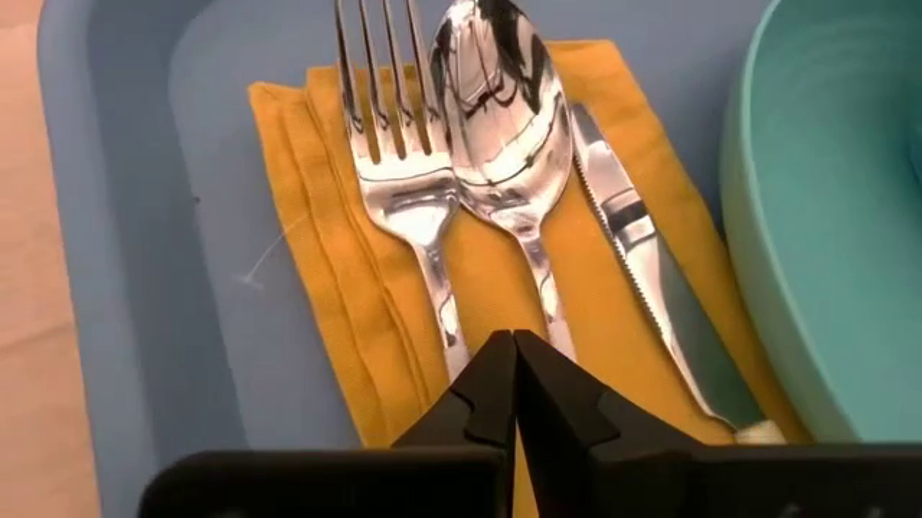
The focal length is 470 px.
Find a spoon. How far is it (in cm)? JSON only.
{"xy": [497, 81], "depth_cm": 13.5}
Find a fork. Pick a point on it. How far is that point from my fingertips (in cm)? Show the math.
Where the fingertips would meet: pixel (508, 345), depth ≈ 11.0 cm
Fork: pixel (408, 184), depth ≈ 12.2 cm
Forward = object depth − fingertip depth = 12.2 − 11.0 = 1.2 cm
Right of the fingertips ≈ -2.5 cm
Down from the fingertips ≈ -4.0 cm
Total distance = √(forward² + right² + down²) = √(1.2² + (-2.5)² + (-4.0)²) = 4.9 cm
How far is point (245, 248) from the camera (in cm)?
12.2
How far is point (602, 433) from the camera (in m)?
0.061
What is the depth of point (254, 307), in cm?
11.8
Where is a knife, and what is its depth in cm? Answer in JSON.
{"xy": [686, 331], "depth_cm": 12.7}
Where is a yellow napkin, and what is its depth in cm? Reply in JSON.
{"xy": [356, 264], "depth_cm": 11.7}
